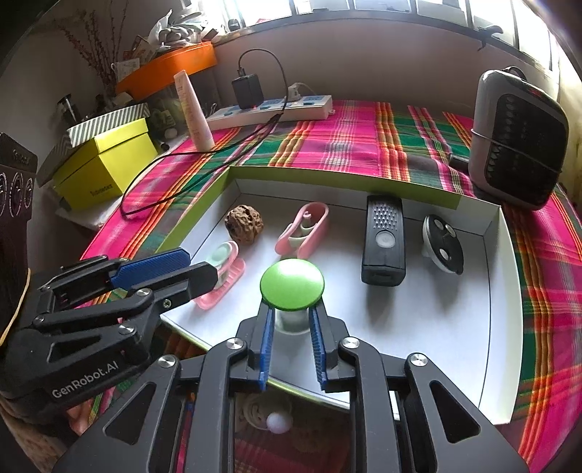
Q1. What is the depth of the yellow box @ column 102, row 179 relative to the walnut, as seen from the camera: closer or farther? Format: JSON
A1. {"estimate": "farther"}

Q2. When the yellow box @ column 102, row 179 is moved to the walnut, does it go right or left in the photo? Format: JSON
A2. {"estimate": "right"}

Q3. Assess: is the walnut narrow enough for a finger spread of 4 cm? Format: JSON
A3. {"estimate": true}

